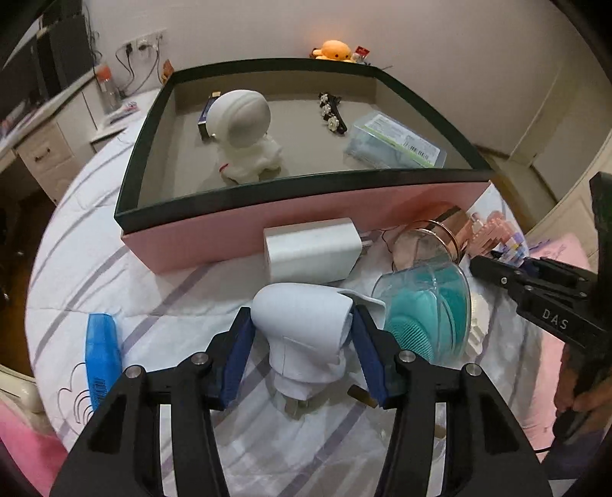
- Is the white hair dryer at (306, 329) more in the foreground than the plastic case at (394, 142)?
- yes
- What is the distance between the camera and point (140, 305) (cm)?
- ~12.1 cm
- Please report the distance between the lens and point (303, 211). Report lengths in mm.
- ~123 mm
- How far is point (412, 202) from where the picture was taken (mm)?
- ~147 mm
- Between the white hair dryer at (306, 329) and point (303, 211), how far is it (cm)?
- ~6.0 cm
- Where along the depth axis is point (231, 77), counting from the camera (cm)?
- ~22.2 cm
